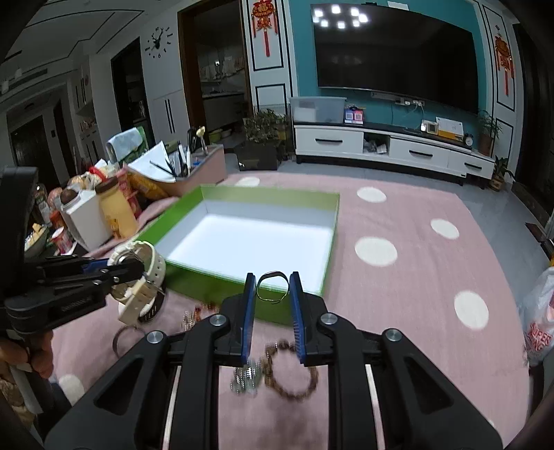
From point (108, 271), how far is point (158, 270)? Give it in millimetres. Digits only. 46
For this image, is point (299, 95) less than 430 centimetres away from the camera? yes
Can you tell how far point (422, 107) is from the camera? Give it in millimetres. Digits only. 1401
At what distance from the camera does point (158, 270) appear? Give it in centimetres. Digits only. 16
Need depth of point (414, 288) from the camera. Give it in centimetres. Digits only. 24
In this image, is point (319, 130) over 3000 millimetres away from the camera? no
